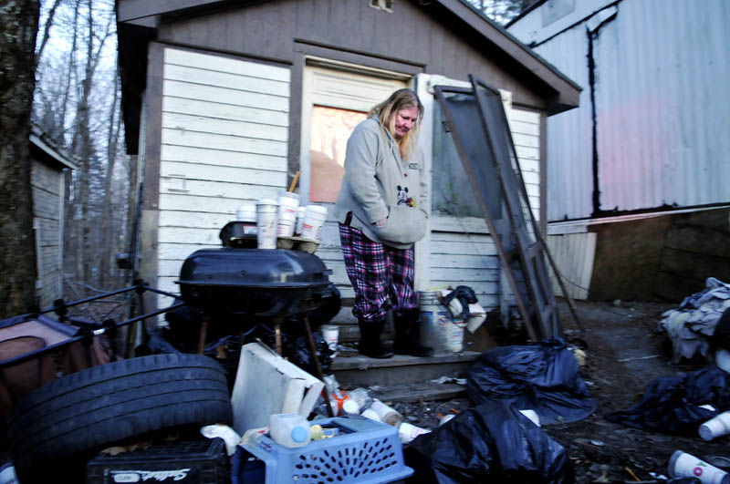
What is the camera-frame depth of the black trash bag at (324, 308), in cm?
317.2
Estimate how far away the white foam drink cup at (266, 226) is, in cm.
252.3
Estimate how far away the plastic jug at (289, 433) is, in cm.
171.9
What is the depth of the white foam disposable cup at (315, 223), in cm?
274.2
